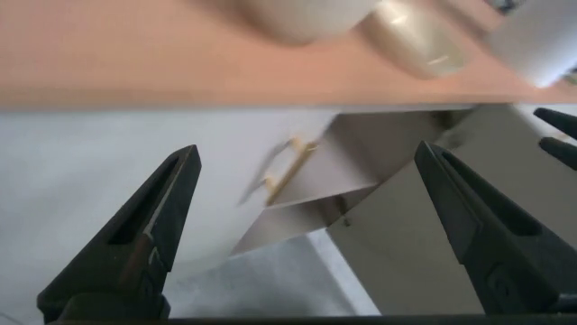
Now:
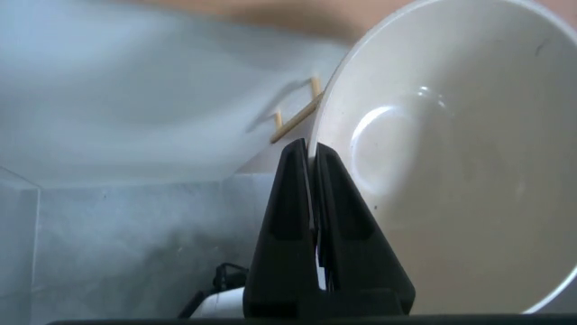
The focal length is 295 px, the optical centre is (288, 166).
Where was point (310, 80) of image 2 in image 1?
[290, 141]
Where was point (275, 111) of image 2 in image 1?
[265, 176]
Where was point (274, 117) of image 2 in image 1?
[265, 182]
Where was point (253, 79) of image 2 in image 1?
[249, 152]
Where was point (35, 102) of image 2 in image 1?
[61, 216]
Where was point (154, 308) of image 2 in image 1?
out of view
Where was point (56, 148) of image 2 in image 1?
[63, 264]
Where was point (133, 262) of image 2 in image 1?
out of view
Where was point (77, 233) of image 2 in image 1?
out of view
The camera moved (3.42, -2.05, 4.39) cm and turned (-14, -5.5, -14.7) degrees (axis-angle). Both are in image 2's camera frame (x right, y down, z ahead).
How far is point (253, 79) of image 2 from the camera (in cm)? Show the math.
In image 1: (249, 152)
Lens distortion: small
Corrected for the turn = (249, 152) rotated by (14, 5.5, 14.7) degrees = (291, 72)
Disparity in x = 291 - 253 = 38 px
Pixels from centre = 291 - 288 = 3 px
Depth = (focal length * move right - pixels from centre * move ahead) / disparity = (295 * 3.42 - 3 * 4.39) / 38 = (1008.9 - 13.17) / 38 = 995.73 / 38 = 26.2 cm
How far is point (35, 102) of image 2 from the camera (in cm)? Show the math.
In image 1: (61, 216)
Lens distortion: small
Corrected for the turn = (61, 216) rotated by (14, 5.5, 14.7) degrees = (105, 91)
Disparity in x = 105 - 35 = 70 px
Pixels from centre = 105 - 288 = -183 px
Depth = (focal length * move right - pixels from centre * move ahead) / disparity = (295 * 3.42 - (-183) * 4.39) / 70 = (1008.9 - (-803.37)) / 70 = 1812.27 / 70 = 25.9 cm
